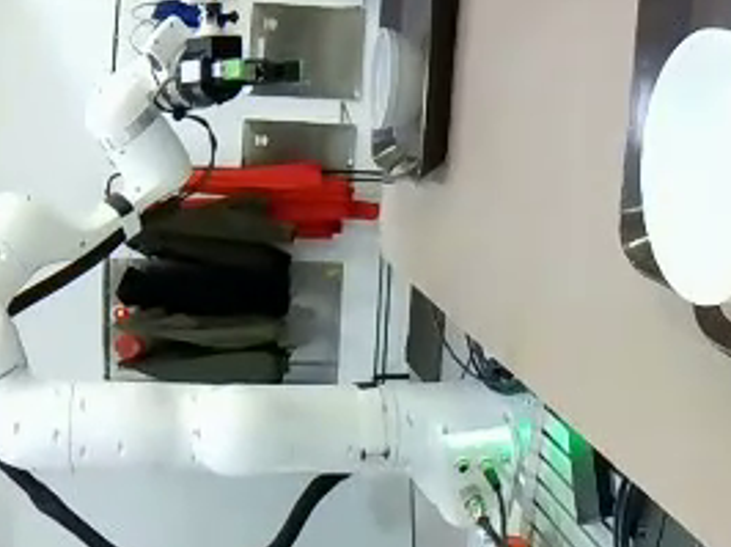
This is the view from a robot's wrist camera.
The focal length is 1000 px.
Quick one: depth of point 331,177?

4335 mm

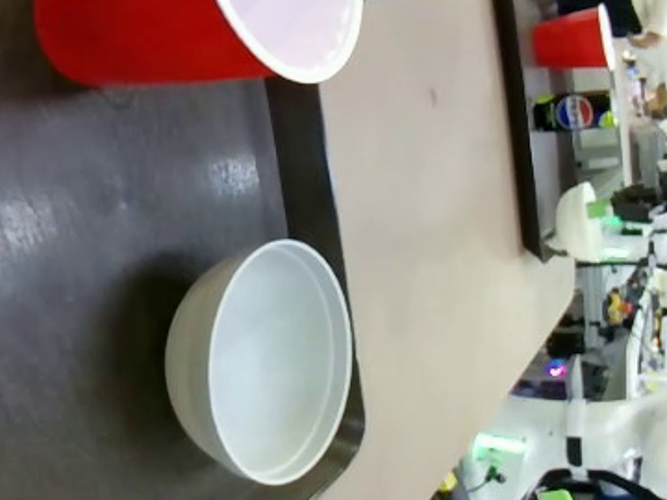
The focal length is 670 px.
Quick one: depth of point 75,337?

263 mm

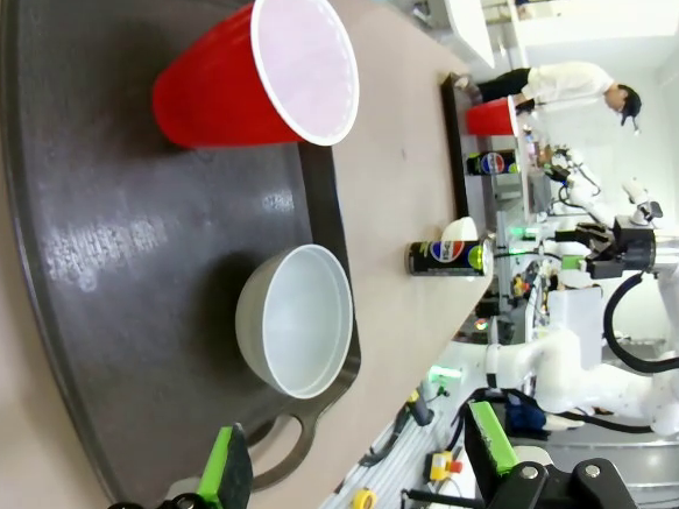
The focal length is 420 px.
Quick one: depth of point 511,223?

2488 mm

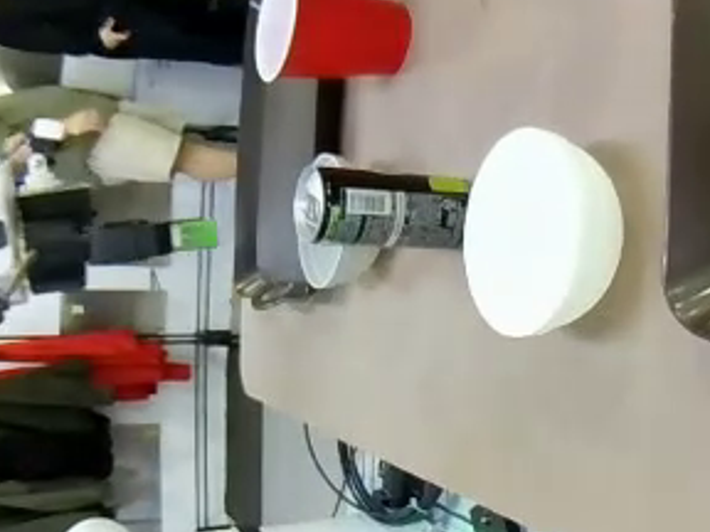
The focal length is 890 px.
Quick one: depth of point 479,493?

590 mm

